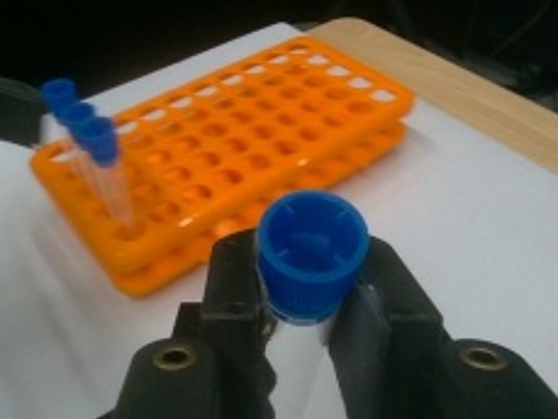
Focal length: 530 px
What's the distance from my viewpoint to the blue cap in centimetres? Answer in a sentence.
By my estimate, the blue cap is 8.8 centimetres from the camera.
I'm about to grab the blue cap. How wide is it in centimetres? Tell me briefly.
The blue cap measures 1.6 centimetres across.
